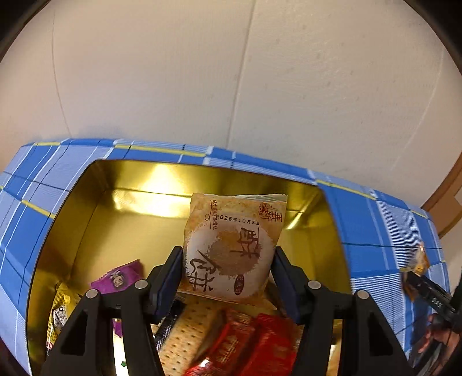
Input: Going by the photo, to move the tan pastry packet at pixel (231, 234) to where the purple packet at pixel (124, 276) is, would you go right or left?
Output: Left.
Input: Would the tan pastry packet at pixel (231, 234) be narrow enough to fit between fingers spread 4 cm apart?
Output: No.
